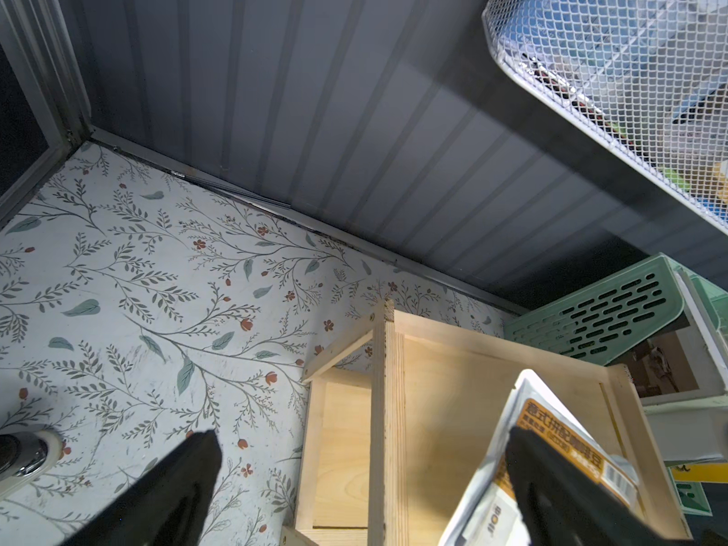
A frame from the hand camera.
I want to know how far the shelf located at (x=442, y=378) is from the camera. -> 238 mm
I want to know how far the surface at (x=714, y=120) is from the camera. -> 246 mm
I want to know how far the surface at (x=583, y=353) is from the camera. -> 471 mm
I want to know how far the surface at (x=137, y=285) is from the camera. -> 370 mm
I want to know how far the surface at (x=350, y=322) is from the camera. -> 478 mm
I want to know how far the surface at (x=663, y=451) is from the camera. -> 385 mm
